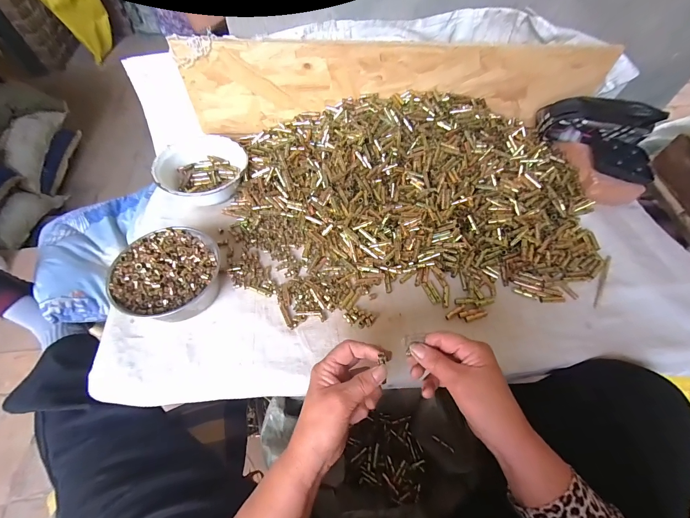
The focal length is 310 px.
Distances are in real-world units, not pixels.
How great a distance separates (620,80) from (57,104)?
221.6 centimetres

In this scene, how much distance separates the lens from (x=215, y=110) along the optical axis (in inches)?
26.61

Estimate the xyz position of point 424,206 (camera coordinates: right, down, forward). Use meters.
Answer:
(0.153, -0.101, 0.594)

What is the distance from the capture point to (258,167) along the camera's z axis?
2.077 feet

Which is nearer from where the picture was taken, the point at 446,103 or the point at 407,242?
the point at 407,242

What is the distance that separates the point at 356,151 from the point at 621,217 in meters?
0.555

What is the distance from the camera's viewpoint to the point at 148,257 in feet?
1.581

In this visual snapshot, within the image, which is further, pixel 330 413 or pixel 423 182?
pixel 423 182

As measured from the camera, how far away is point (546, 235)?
54.7 cm

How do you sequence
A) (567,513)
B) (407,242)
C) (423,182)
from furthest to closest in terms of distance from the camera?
(423,182) → (407,242) → (567,513)

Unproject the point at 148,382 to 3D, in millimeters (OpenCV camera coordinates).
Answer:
(-282, 176, 440)

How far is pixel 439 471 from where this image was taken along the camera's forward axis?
1.788 ft

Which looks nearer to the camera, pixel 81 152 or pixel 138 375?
pixel 138 375

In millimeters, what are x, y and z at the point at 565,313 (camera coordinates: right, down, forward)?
(361, 90, 504)

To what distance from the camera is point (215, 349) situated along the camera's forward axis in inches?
18.38

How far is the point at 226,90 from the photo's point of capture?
0.641 m

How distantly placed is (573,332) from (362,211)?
0.405 meters

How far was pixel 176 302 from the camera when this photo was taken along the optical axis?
0.467m

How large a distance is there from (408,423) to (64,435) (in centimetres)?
55.6

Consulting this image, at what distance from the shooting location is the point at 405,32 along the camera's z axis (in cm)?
58.8

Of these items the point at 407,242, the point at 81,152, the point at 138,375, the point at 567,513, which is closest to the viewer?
the point at 567,513

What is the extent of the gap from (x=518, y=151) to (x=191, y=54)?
0.664m

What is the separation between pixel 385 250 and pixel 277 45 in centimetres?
43.6
